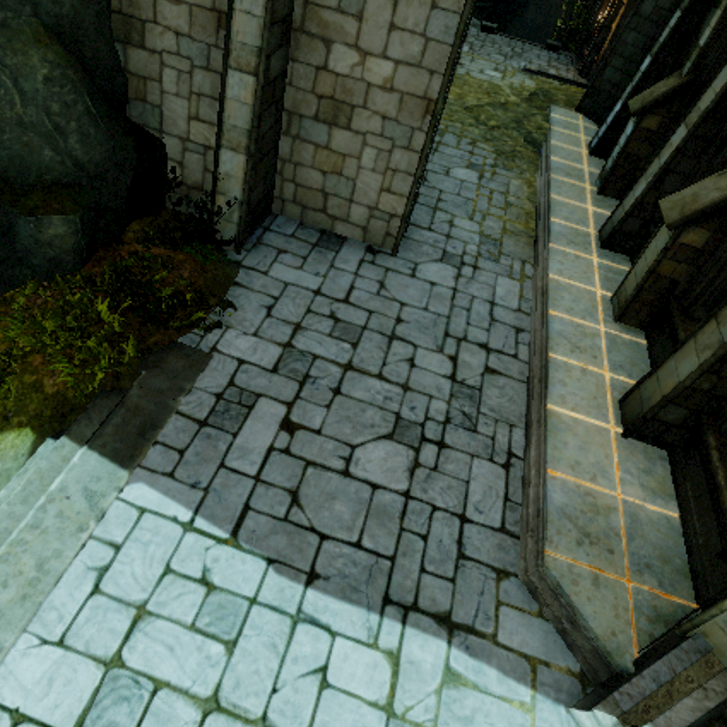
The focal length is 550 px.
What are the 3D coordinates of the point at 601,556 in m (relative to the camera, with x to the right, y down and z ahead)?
(2.70, 2.16, 6.55)

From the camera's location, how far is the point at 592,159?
1459cm

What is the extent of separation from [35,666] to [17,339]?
367 centimetres

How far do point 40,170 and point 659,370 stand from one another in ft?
28.9

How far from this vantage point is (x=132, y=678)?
5.07 metres

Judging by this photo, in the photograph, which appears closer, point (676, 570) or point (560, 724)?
point (560, 724)

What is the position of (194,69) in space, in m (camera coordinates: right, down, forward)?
(-2.64, -4.60, 8.06)

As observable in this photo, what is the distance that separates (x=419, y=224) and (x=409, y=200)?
6.14 feet

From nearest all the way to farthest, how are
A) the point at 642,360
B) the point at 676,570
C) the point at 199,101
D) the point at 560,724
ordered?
the point at 560,724 → the point at 676,570 → the point at 199,101 → the point at 642,360

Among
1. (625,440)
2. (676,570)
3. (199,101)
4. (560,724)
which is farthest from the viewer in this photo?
(199,101)

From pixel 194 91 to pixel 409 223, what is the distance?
4.83m

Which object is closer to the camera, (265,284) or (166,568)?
(166,568)

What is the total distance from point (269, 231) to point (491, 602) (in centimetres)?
700

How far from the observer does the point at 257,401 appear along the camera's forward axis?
734 cm

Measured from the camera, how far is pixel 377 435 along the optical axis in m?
7.38

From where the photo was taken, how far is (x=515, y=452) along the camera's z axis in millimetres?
7672

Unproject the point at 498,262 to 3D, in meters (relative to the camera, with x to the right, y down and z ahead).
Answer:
(2.67, -2.05, 10.79)

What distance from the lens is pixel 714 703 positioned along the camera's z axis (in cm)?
538

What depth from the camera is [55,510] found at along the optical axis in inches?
230

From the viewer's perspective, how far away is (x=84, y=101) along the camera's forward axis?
6.82 metres

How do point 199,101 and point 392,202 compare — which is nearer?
point 199,101

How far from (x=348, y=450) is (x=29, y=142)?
5.73m

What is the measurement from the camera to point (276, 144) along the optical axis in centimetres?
920
